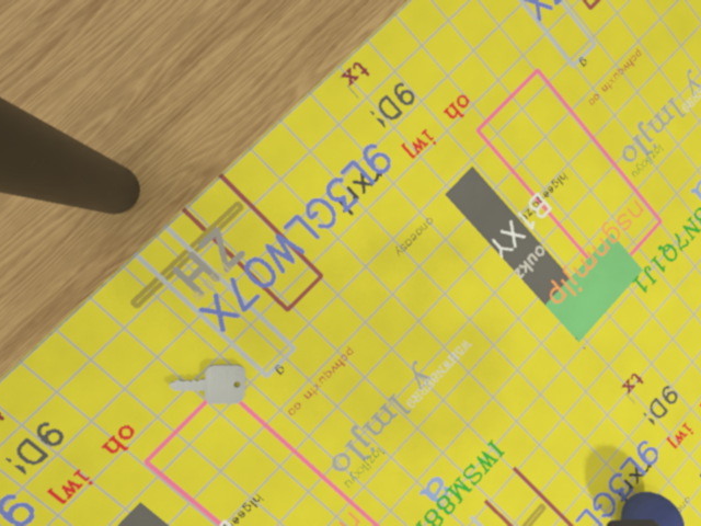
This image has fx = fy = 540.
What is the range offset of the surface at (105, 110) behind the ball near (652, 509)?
The depth of the surface at (105, 110) exceeds that of the ball near (652, 509) by 0.611 metres.
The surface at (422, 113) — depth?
The surface at (422, 113) appears at a camera distance of 0.367 metres.
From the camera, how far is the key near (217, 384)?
The key near (217, 384) is at a depth of 0.348 metres.
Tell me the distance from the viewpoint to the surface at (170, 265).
The distance from the camera to the surface at (170, 265) is 0.345 metres.
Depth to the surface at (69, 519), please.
The surface at (69, 519) has a depth from the camera of 0.341 metres.
